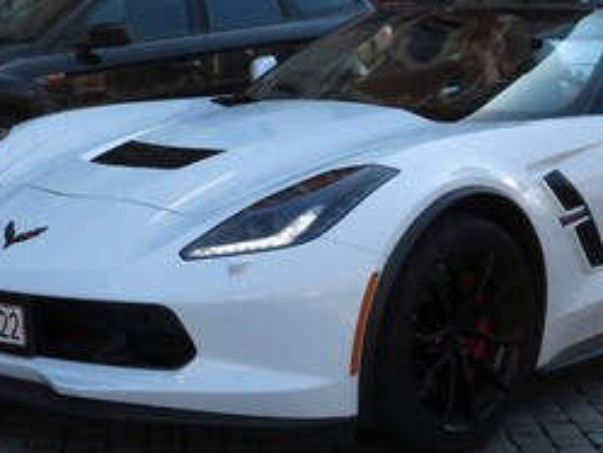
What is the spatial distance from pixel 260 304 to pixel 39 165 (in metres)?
1.31

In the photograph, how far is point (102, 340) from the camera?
13.9 feet

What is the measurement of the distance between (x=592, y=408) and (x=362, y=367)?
124 centimetres

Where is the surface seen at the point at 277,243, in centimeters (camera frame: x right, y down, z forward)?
(-7, 5, 418)

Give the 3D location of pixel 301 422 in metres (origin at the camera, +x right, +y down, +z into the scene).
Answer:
(0.00, 0.54, 4.13)

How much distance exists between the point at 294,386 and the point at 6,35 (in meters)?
5.31

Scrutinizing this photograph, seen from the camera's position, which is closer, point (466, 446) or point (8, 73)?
point (466, 446)

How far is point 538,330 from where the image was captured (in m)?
4.71

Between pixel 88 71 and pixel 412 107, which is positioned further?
pixel 88 71

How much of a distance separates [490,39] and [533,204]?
107cm

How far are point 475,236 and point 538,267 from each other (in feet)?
1.12

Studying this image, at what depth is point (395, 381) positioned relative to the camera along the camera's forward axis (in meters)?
4.24

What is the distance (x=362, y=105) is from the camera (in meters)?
5.24

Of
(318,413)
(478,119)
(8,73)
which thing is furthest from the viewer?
(8,73)

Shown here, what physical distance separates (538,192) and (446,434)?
32.7 inches

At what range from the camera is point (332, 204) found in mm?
4276

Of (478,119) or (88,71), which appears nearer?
(478,119)

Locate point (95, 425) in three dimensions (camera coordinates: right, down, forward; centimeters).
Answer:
(-67, 64, 484)

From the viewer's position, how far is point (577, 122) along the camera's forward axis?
16.5 feet

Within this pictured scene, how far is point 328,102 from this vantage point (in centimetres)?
536

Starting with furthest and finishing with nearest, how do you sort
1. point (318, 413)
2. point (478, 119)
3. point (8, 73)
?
1. point (8, 73)
2. point (478, 119)
3. point (318, 413)

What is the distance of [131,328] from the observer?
418 cm

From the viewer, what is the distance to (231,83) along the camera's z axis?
953cm
